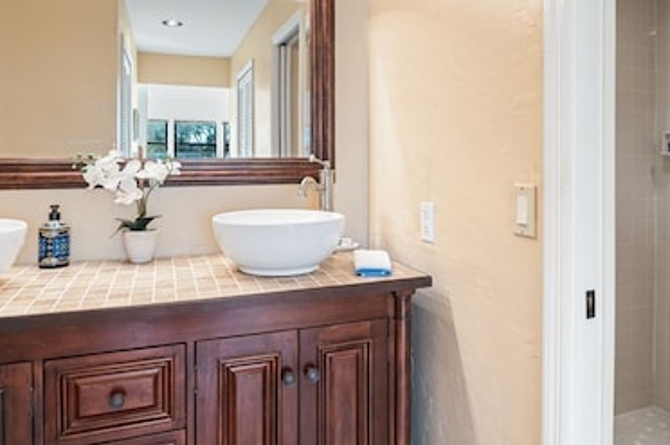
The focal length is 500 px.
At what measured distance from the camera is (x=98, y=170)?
160 cm

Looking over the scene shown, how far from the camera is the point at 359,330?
1450 mm

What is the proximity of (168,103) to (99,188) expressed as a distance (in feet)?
1.19

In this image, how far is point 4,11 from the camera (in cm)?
157

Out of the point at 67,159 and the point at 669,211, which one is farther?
the point at 669,211

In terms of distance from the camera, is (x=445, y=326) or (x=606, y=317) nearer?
(x=606, y=317)

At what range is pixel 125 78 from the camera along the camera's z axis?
5.59 feet

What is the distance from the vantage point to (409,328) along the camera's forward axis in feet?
4.94

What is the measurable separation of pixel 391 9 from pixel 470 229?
2.84ft

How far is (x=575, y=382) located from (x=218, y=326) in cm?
83

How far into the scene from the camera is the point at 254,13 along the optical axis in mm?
1817

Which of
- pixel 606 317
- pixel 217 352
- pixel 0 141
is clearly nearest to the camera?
pixel 606 317

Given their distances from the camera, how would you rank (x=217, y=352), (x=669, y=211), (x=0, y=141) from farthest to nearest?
(x=669, y=211) > (x=0, y=141) > (x=217, y=352)

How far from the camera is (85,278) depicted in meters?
1.48

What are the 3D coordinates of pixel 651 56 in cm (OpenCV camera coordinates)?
(161, -84, 243)

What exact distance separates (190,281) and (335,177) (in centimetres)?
71

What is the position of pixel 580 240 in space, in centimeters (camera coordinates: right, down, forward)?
(51, 3, 103)

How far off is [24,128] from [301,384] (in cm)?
118

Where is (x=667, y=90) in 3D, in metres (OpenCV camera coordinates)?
(1.67, -0.66, 2.41)

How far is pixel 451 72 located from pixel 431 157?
0.26 metres

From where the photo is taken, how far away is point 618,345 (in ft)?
8.41

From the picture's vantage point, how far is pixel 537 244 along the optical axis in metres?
1.10

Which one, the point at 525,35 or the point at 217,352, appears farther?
the point at 217,352
